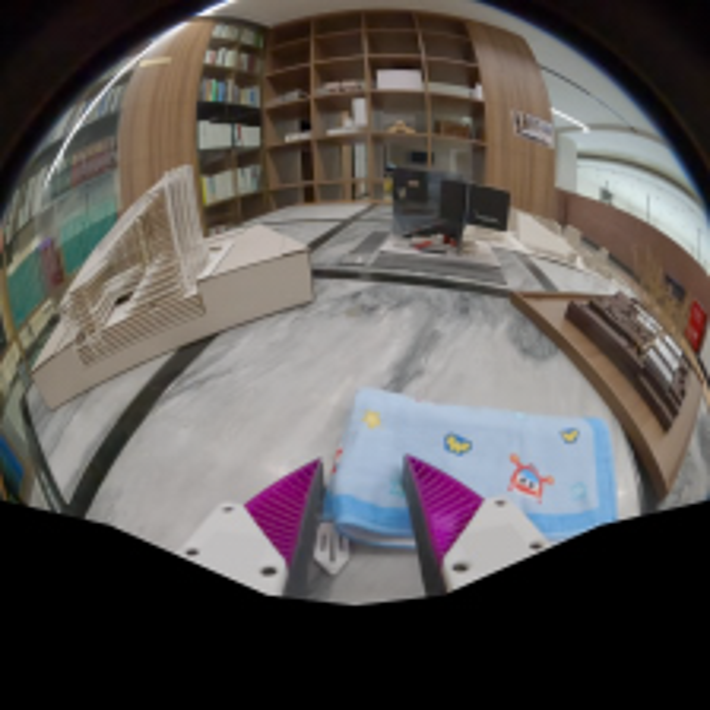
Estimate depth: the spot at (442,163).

179.3 inches.

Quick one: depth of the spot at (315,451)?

8.6 inches.

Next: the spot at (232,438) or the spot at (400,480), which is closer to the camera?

The spot at (400,480).

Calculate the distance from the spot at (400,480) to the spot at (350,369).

5.9 inches.

